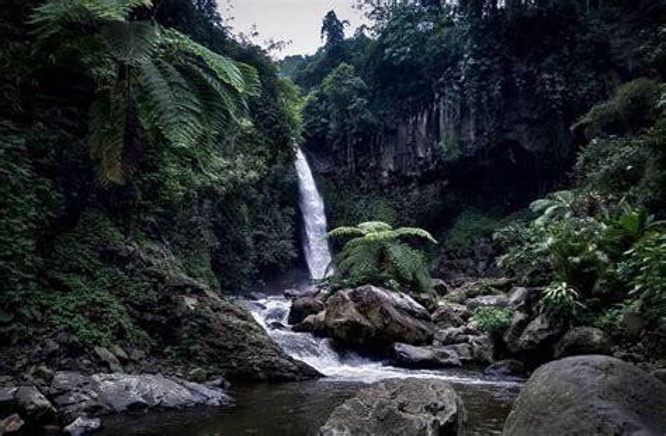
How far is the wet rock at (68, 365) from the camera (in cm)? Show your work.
Endpoints: (59, 364), (80, 365)
True span ~ 22.7 cm
Apparent span = sqrt((80 - 59)**2 + (365 - 364)**2) = 21 px
Focal length ~ 510 px
Depth = focal length * true span / apparent span = 510 * 22.7 / 21 = 551.3 cm
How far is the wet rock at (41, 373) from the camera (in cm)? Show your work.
Endpoints: (33, 369), (53, 376)
True span ~ 22.5 cm
Apparent span = sqrt((53 - 33)**2 + (376 - 369)**2) = 21 px
Depth = focal length * true span / apparent span = 510 * 22.5 / 21 = 546.4 cm
